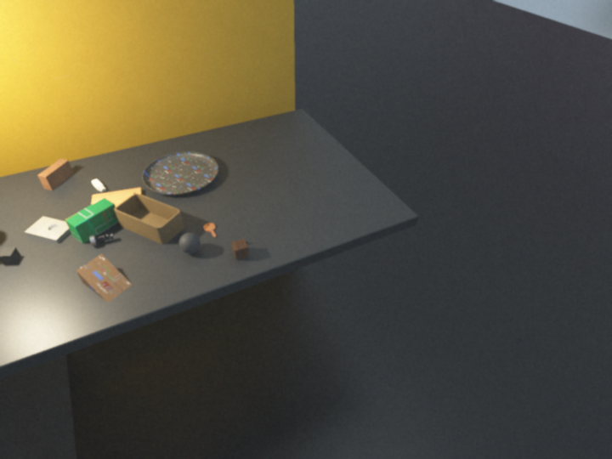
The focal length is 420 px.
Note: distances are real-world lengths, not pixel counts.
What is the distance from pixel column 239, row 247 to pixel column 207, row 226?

About 12.5 cm.

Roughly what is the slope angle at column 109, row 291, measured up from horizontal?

About 24°.

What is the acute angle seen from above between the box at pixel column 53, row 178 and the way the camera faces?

About 17°.

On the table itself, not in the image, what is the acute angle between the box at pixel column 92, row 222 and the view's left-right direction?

About 54°.

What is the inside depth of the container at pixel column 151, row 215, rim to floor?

About 4.3 cm.

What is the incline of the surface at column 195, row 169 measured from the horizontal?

About 0°.

